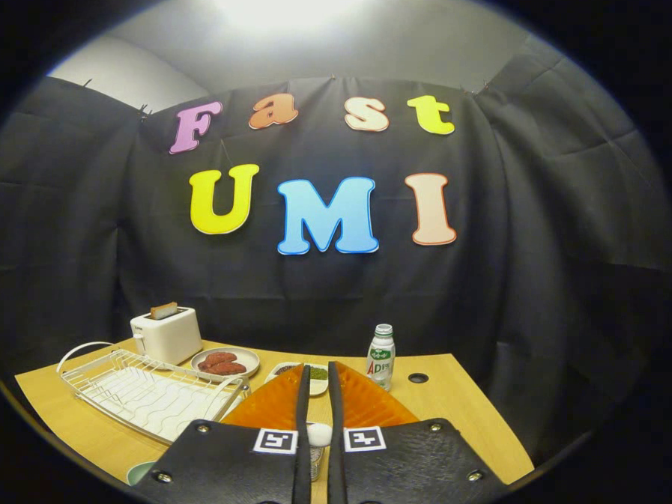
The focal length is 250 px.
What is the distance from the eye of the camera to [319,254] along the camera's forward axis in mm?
822

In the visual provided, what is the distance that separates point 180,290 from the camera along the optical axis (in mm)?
820

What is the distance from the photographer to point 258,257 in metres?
0.828

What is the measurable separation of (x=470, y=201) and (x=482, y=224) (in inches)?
4.10

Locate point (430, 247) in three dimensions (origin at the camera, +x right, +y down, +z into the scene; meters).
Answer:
(0.324, -0.021, 0.801)

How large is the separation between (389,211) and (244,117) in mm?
758

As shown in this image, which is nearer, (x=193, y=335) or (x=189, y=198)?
(x=193, y=335)

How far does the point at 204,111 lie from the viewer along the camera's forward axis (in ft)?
2.773

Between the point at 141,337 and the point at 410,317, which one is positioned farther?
the point at 410,317

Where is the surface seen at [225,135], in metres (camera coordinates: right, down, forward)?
(-0.448, -0.568, 0.845)

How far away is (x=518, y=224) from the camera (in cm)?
68.6

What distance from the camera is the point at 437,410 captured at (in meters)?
0.375

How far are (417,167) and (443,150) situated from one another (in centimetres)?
14.9

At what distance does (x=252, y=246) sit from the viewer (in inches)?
32.66

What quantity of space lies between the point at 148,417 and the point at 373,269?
803 millimetres

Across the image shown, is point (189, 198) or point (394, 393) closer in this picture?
point (394, 393)

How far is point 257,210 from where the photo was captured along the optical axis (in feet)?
2.730

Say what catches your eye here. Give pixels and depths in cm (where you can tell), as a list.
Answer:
- small white dish (315, 374)
- white toaster (165, 335): 50.2 cm
- green-labelled bottle (380, 357): 45.4 cm
- pale green plate (139, 472)
- wooden table (450, 423)
- spoon (318, 434)
